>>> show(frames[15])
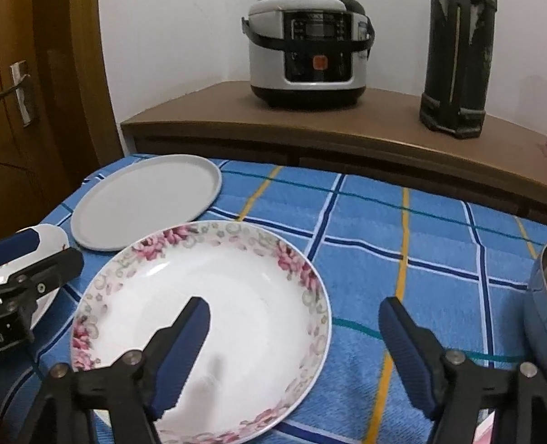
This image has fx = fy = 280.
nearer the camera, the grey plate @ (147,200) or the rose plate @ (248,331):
The rose plate.
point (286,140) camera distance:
361 mm.
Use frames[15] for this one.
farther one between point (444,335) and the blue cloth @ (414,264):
The blue cloth @ (414,264).
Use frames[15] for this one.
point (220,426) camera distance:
114 mm.
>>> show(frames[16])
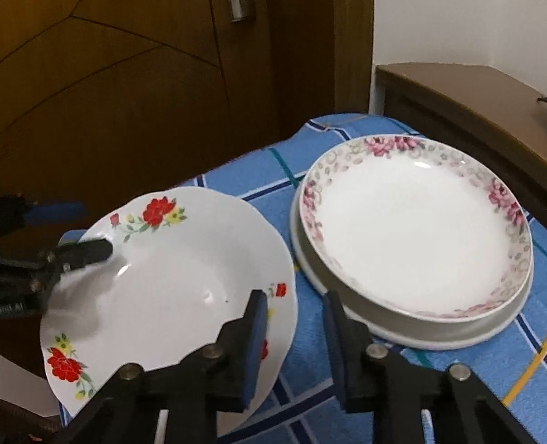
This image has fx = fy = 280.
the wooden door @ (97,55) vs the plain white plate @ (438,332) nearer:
The plain white plate.
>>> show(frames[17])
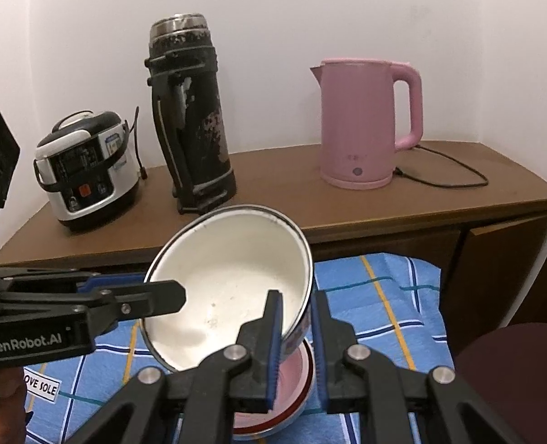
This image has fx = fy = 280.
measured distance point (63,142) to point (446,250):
660 mm.
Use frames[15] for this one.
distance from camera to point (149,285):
198 mm.
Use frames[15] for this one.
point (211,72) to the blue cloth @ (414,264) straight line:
697 mm.
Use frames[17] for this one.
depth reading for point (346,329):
90 mm.
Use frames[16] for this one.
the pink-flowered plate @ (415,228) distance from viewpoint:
167 mm.
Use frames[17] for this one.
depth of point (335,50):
552 mm.
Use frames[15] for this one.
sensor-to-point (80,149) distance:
451 mm.
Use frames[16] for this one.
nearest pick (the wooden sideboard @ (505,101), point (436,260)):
Point (436,260).
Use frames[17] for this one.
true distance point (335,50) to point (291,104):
175 mm.
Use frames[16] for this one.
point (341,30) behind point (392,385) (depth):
208 mm.
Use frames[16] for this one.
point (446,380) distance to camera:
57 mm.
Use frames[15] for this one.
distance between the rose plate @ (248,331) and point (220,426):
69 mm.
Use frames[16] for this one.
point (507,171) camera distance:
206 mm.
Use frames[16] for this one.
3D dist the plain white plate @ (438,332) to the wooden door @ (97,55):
526 mm.
